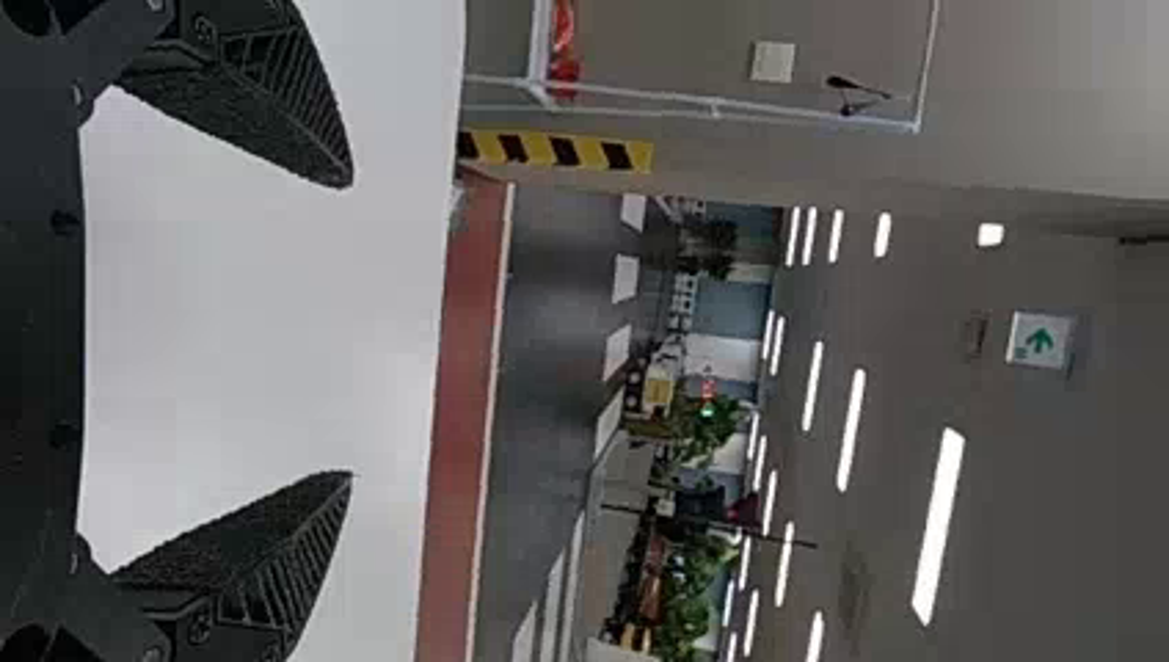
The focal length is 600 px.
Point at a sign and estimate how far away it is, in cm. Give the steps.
Location: (1040, 340)
Edge pixels: (1036, 364), (1043, 315)
Apparent size = √((1043 - 1036)² + (364 - 315)²) = 49 px
True size ≈ 22.2 cm
Distance from the camera = focal length · true size / apparent size = 600 · 22.2 / 49 = 271.8 cm
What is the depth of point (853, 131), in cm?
189.9
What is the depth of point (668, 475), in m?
9.656
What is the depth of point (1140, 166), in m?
1.731
